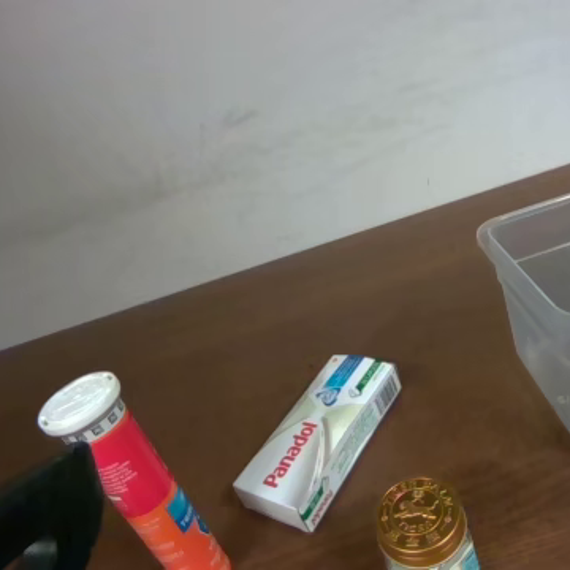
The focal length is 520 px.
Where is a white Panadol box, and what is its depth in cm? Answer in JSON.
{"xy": [290, 482], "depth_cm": 28.7}
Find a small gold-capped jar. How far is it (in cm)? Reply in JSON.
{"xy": [423, 535], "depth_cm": 20.7}
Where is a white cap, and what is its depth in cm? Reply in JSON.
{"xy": [75, 409], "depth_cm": 20.0}
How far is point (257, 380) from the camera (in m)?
0.426
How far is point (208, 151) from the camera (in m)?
0.559
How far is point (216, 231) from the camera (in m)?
0.601
